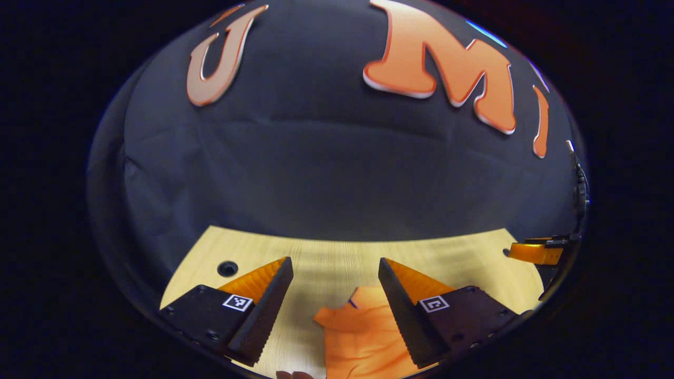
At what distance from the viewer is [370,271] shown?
325 mm

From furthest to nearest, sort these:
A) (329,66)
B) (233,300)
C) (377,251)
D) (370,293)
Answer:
1. (377,251)
2. (370,293)
3. (329,66)
4. (233,300)

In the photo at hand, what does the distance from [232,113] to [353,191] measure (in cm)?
31.8

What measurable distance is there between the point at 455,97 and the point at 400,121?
129 mm

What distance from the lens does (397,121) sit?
0.247 meters

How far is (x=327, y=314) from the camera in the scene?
222 mm

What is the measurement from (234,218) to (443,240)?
59.2cm

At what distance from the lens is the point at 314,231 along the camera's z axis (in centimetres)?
39.6

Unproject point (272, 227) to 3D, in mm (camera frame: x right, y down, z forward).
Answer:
(-166, 97, 399)

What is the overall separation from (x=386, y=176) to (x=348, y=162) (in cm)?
7.7

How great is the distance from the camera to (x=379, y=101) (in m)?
0.232

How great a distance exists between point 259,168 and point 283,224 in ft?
0.541

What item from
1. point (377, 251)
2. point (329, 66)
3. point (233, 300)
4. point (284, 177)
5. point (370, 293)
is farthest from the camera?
point (377, 251)

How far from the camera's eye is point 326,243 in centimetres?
40.4

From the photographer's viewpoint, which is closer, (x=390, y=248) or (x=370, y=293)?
(x=370, y=293)

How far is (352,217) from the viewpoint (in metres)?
0.369

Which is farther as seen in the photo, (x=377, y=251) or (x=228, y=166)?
(x=377, y=251)

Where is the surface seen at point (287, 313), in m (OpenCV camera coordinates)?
(-0.088, 0.241, 0.215)

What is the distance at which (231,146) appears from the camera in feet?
0.985

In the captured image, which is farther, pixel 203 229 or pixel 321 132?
pixel 203 229

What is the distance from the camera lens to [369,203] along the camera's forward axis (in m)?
0.346

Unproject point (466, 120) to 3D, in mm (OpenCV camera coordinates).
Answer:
(242, -156, 219)

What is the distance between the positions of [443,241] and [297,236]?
1.321 ft
